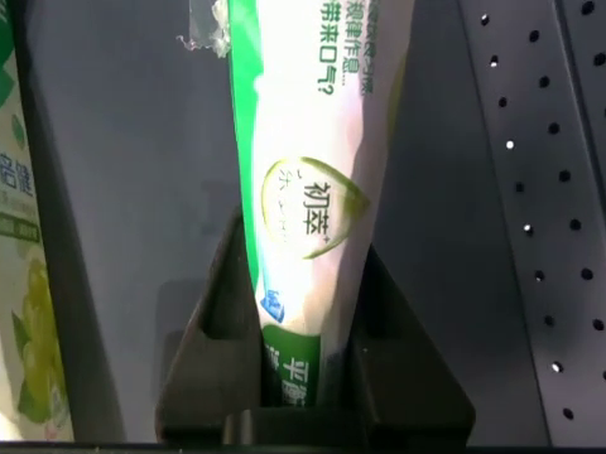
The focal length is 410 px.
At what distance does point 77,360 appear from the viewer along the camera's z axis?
154 millimetres

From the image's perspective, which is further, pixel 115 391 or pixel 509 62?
pixel 509 62

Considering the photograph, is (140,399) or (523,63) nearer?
(140,399)

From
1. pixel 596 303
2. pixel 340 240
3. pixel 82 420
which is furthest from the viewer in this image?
pixel 596 303

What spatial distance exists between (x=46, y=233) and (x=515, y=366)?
9.64 inches

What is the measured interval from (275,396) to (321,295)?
2.5cm

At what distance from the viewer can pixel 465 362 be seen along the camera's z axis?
0.227 m

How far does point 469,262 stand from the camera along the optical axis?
23.4 centimetres

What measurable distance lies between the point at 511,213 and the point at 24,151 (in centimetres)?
23.6

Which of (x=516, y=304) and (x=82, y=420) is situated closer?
(x=82, y=420)

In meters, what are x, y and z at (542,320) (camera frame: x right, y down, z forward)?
(0.124, 0.049, 0.228)

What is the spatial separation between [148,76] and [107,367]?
123mm

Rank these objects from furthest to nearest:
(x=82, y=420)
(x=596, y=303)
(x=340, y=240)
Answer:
(x=596, y=303) → (x=82, y=420) → (x=340, y=240)

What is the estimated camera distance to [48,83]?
6.29 inches

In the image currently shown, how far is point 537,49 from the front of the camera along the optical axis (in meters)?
0.207

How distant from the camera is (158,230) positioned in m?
0.167

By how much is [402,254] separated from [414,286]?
18 mm

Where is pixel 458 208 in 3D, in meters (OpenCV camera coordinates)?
(0.084, -0.010, 0.236)

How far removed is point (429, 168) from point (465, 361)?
104 millimetres

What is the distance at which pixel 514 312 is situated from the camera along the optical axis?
23.9cm

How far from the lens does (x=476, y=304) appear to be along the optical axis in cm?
23.2

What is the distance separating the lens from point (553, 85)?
0.204m

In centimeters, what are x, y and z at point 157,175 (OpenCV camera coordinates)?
(-6.2, -2.2, 16.9)
